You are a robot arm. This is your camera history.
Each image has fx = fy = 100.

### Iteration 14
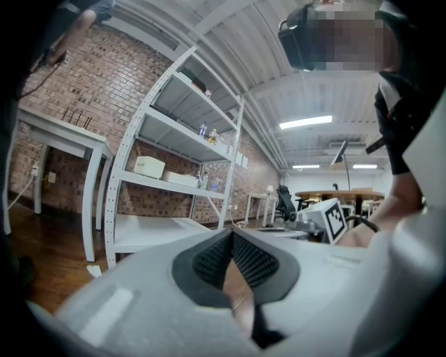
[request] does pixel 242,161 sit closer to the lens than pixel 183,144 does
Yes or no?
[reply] no
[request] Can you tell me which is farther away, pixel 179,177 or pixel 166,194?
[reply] pixel 166,194

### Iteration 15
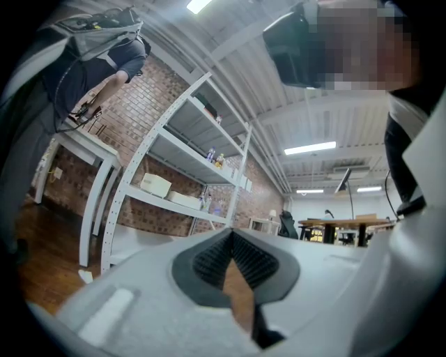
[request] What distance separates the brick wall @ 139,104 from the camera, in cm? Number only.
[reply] 89.5
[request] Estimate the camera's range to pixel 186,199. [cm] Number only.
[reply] 82.6
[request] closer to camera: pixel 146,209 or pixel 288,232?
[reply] pixel 146,209
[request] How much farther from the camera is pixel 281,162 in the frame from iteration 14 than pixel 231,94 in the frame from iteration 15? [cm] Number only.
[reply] 263.9
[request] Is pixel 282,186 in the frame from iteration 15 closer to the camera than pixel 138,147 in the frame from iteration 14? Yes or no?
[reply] no
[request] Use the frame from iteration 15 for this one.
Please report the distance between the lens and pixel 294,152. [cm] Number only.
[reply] 218.0
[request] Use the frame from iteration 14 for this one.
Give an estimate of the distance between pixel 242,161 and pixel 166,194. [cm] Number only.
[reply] 175.5
